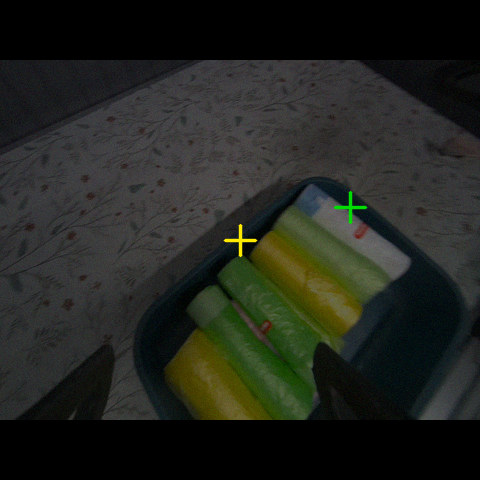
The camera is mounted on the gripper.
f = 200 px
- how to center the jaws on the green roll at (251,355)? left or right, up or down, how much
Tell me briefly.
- Jog 1.6 in to the right and 4.0 in down.
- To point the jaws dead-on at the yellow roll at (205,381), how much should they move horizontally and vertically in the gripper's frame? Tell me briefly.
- About 0.3 in to the left and 4.3 in down.
